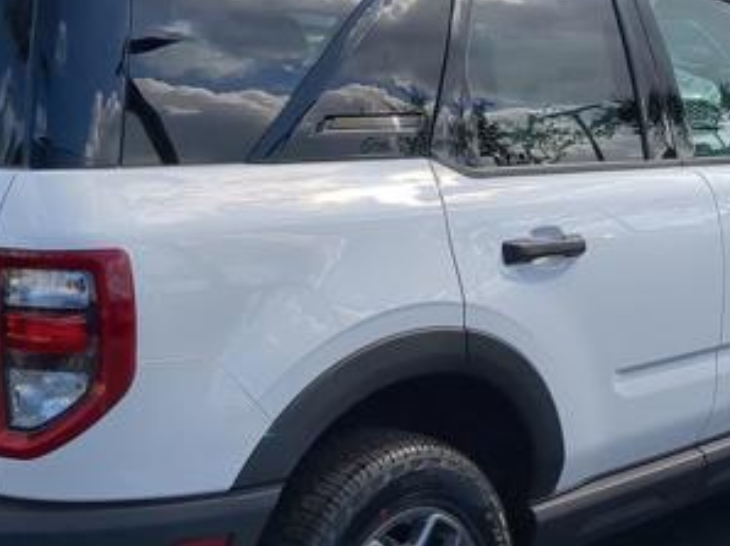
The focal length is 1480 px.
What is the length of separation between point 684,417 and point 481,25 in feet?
4.05

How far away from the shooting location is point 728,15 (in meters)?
4.38

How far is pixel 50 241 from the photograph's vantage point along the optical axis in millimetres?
2626

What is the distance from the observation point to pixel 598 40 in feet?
12.7

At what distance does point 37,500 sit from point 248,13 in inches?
42.0

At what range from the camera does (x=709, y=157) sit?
4.12 m

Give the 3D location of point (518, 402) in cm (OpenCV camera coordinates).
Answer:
(35, 30, 343)

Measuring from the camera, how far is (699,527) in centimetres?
511

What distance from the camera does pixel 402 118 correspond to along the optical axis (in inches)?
130

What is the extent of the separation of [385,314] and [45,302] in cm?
75

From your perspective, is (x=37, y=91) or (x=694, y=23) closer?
(x=37, y=91)

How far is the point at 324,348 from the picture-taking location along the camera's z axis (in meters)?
2.95

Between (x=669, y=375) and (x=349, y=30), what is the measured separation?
1347 mm

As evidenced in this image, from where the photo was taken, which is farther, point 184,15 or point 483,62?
point 483,62

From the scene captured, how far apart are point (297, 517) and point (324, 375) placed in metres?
0.29

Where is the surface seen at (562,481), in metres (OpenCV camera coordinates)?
(0.49, 0.51, 3.65)

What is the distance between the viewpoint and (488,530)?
337 cm

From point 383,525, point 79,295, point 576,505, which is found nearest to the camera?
point 79,295

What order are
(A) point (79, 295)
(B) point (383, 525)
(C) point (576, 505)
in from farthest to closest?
(C) point (576, 505)
(B) point (383, 525)
(A) point (79, 295)

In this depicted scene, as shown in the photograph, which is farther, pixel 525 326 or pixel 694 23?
pixel 694 23

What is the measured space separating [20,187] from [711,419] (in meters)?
2.22

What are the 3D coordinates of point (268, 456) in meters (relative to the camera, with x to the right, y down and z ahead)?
(-0.19, 0.36, 2.88)

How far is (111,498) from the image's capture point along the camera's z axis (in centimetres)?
271
